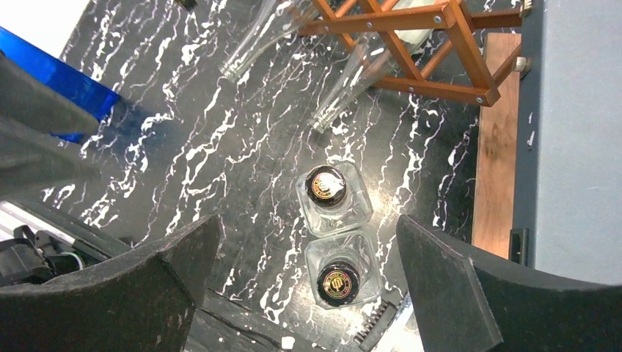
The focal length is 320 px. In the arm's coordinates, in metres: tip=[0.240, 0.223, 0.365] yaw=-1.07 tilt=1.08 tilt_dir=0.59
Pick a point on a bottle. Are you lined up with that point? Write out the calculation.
Bottle: pixel (331, 190)
Spot straight below the gripper: (335, 232)
Error right in the picture ≈ 0.005 m
Error up in the picture ≈ 0.026 m
Picture right, in the arm's axes = (cos(yaw), sin(yaw)) = (cos(-1.07), sin(-1.07)) = (0.480, -0.877)
Picture up, in the arm's axes = (-sin(yaw), cos(yaw)) = (0.877, 0.480)
Move = error right × picture right + error up × picture up = 0.005 × (0.480, -0.877) + 0.026 × (0.877, 0.480) = (0.025, 0.008) m
Goal = tip + move = (0.240, 0.223) + (0.025, 0.008) = (0.265, 0.231) m
Distance to move = √(0.025² + 0.008²) = 0.026 m
Lined up (within 0.02 m)? 0.026 ≥ 0.02, so no
